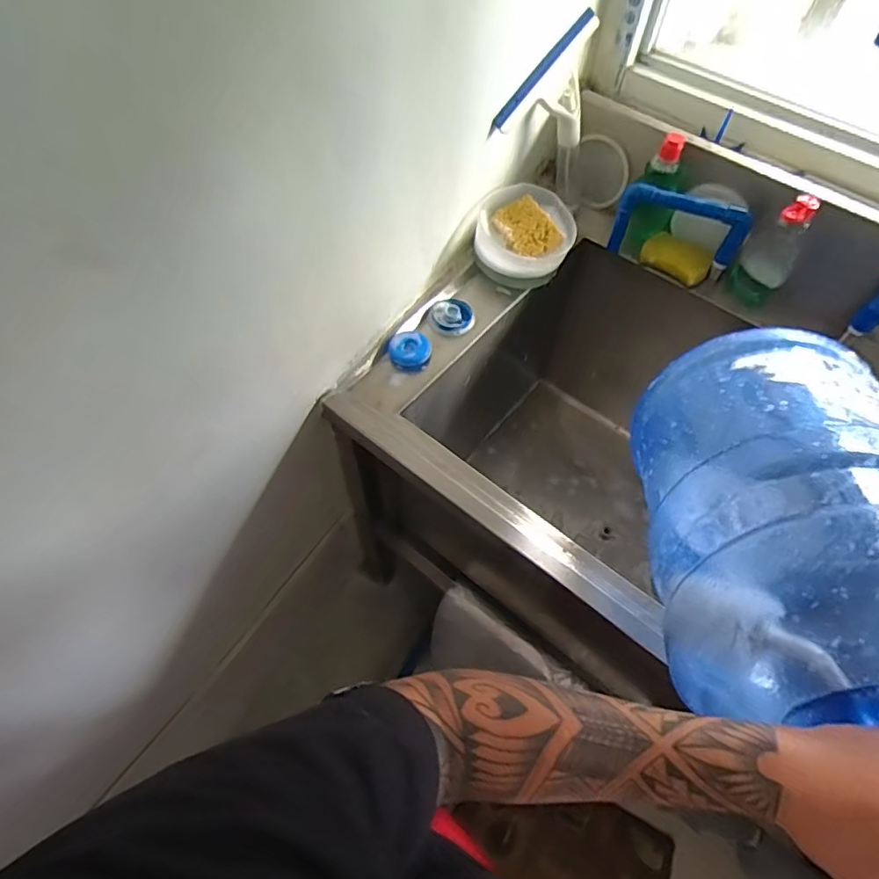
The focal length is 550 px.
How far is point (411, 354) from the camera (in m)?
0.73
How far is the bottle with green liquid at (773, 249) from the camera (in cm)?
77.4
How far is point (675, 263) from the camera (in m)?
0.83
